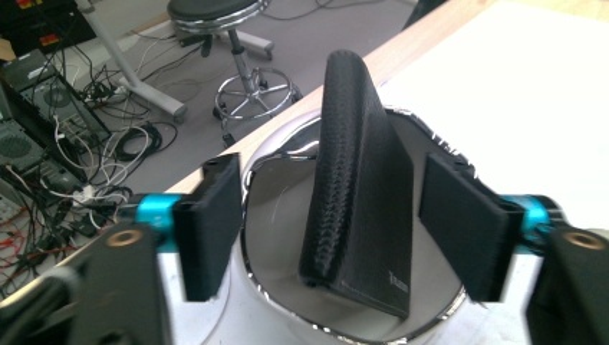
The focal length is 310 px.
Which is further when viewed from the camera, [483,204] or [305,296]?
[305,296]

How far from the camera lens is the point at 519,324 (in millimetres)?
194

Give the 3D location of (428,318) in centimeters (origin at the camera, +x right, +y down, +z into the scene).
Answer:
(5.8, 6.8, 14.5)

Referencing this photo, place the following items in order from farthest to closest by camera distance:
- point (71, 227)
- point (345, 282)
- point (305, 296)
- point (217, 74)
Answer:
1. point (217, 74)
2. point (71, 227)
3. point (305, 296)
4. point (345, 282)

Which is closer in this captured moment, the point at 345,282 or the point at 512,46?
the point at 345,282

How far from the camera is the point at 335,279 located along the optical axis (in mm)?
100

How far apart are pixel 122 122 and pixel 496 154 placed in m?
1.562

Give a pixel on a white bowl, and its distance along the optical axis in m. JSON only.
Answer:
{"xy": [277, 163], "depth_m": 0.157}

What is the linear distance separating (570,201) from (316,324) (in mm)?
231

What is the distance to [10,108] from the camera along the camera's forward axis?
1.031 meters

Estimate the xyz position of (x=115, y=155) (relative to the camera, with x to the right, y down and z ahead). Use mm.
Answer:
(-794, -70, 1300)

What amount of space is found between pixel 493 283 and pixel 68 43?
2741 mm

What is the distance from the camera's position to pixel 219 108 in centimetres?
129.8

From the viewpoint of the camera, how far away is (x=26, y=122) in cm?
105.9

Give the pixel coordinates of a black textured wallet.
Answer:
(362, 194)

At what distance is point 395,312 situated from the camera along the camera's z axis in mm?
144

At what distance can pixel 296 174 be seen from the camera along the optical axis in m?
0.160

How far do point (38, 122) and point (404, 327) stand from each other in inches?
56.87

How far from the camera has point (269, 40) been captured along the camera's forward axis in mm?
1585
